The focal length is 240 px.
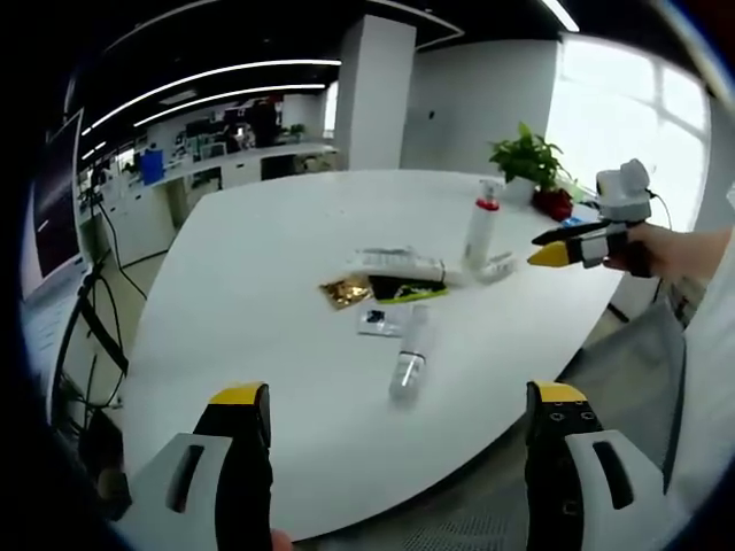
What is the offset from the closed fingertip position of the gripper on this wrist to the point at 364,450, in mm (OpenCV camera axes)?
(-21, 101, 56)

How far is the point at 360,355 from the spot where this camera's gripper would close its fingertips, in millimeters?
153

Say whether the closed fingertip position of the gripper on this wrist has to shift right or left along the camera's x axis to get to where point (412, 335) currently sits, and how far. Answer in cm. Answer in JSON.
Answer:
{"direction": "right", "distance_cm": 2.7}

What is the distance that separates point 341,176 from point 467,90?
2457 millimetres

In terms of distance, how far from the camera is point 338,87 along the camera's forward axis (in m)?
2.259

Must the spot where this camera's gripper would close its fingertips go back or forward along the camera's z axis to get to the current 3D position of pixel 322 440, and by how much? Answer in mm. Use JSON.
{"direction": "forward", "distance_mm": 59}

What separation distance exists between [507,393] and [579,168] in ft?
7.733

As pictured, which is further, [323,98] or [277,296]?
[323,98]

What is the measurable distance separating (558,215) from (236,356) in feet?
3.764

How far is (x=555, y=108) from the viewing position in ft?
4.768

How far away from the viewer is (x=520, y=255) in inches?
20.73

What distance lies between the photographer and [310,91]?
4088 mm

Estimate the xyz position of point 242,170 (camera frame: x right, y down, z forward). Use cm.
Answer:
(-138.3, -104.8, 179.1)

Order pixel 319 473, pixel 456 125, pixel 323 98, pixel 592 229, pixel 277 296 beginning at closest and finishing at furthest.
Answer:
pixel 319 473 → pixel 592 229 → pixel 277 296 → pixel 456 125 → pixel 323 98

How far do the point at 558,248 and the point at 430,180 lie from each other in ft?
3.147

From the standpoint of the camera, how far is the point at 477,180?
50.35 inches

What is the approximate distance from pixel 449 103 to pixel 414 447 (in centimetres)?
338.9

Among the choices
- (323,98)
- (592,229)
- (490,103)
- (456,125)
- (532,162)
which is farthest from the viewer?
(323,98)

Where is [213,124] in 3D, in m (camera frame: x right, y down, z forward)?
(-3.501, -3.112, 3.034)

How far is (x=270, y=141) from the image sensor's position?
9.798 feet

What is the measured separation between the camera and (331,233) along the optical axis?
515 millimetres

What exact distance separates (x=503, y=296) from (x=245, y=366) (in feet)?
1.314

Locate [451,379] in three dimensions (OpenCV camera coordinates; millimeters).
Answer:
(69, 109, 252)

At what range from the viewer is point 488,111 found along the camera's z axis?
6.798ft

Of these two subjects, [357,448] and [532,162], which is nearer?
[357,448]

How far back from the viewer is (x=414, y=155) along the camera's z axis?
10.732ft

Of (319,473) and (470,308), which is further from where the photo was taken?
(470,308)
